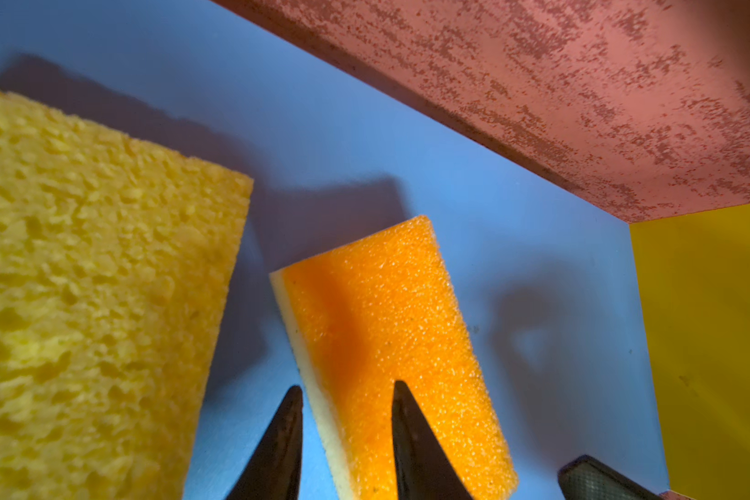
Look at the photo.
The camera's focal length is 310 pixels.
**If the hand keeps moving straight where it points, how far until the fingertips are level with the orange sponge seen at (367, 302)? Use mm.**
25 millimeters

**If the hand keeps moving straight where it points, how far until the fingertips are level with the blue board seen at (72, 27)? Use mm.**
54 millimeters

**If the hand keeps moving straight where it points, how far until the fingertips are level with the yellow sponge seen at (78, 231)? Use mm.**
7 millimeters

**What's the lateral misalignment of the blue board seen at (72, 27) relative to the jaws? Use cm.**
left 9.0 centimeters

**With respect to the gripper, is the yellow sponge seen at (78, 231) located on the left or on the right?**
left

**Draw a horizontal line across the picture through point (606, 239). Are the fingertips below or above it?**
below

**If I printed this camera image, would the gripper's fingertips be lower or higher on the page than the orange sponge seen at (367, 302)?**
lower

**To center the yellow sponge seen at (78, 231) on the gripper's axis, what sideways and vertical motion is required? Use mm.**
left 69 millimeters, then up 51 millimeters

